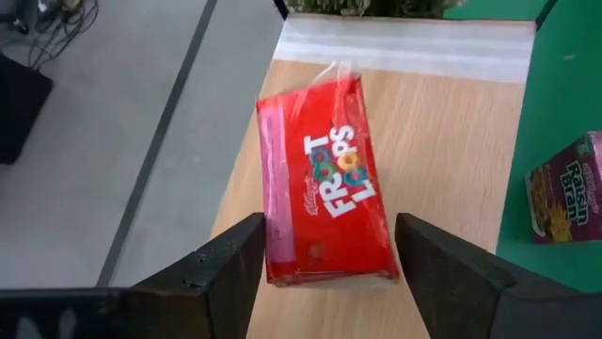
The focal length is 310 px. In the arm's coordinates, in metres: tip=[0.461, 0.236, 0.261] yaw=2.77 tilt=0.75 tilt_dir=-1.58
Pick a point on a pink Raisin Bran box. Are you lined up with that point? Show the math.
Pink Raisin Bran box: pixel (562, 183)
Where the gripper would land if lowered vertically: (331, 225)
Error right in the image ≈ 0.151 m
Error up in the image ≈ 0.054 m
Image right, in the arm's axes = (cos(yaw), sin(yaw)) = (cos(2.77), sin(2.77)) = (-0.932, 0.363)
Image up, in the arm's axes = (-sin(yaw), cos(yaw)) = (-0.363, -0.932)
Move = error right * image right + error up * image up = 0.151 * (-0.932, 0.363) + 0.054 * (-0.363, -0.932) = (-0.160, 0.004) m
Target = tip + move = (0.461, 0.236) + (-0.160, 0.004) = (0.301, 0.240) m
Length of the move = sqrt((-0.160)^2 + 0.004^2) = 0.160 m
Lined up (within 0.02 m)? 0.160 >= 0.02, so no
